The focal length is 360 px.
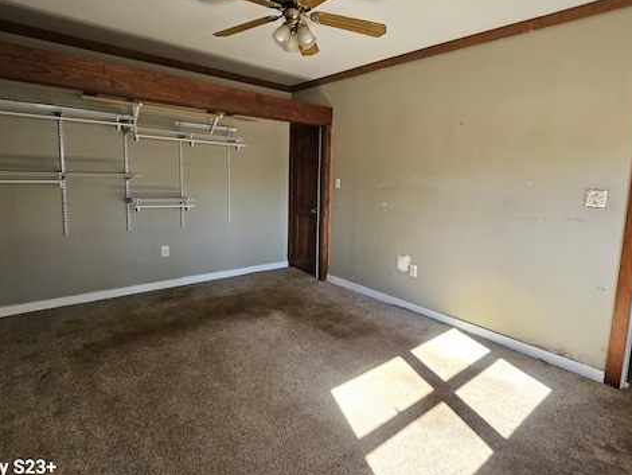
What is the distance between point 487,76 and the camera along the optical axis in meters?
2.87

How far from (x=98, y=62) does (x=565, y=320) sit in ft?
13.4

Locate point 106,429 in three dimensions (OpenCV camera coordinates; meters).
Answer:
(-1.12, 1.04, 2.10)

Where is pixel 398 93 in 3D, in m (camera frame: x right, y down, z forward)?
(0.87, -1.49, 3.61)

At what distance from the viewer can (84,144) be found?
3.75m

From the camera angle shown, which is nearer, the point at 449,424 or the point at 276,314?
the point at 449,424

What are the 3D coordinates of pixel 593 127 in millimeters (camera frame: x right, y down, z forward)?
(1945, -771, 2343)

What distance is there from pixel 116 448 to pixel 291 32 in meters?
2.52

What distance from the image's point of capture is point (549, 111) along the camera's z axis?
2.54 m

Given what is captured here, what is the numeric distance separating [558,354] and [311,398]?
75.7 inches

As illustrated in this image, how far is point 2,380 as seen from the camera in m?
2.56

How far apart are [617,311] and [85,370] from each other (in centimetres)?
370

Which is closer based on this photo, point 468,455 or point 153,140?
point 468,455

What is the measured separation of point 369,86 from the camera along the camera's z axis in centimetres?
392

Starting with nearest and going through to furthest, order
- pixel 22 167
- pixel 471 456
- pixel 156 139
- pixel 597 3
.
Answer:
pixel 471 456, pixel 597 3, pixel 22 167, pixel 156 139

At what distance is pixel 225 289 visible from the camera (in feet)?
14.7

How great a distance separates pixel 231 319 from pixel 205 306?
19.5 inches

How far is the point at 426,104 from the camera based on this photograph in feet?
11.0

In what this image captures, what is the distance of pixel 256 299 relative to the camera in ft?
13.6

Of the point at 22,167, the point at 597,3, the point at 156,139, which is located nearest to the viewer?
the point at 597,3

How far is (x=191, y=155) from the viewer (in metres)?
4.43

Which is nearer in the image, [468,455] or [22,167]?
[468,455]

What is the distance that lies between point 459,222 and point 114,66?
3.17 metres
